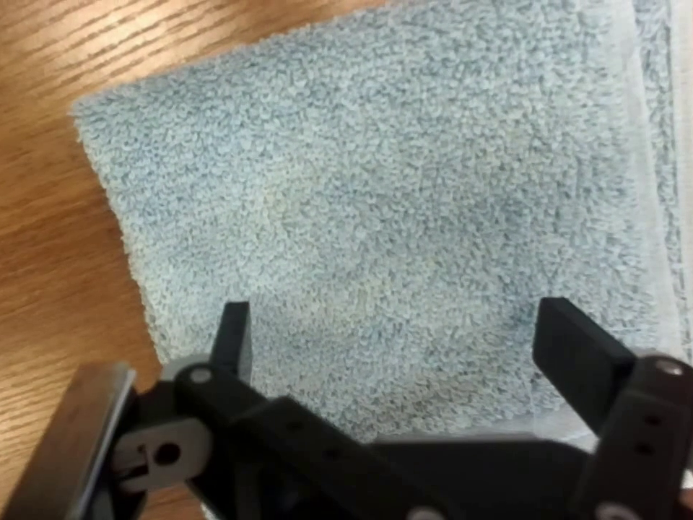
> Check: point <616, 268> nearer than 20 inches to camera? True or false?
True.
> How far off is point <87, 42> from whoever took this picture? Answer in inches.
6.7 inches.
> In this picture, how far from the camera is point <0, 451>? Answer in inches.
8.2 inches.
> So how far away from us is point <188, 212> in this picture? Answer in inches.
7.1 inches.
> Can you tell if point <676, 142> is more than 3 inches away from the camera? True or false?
True.
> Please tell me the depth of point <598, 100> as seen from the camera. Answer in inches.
6.9 inches.
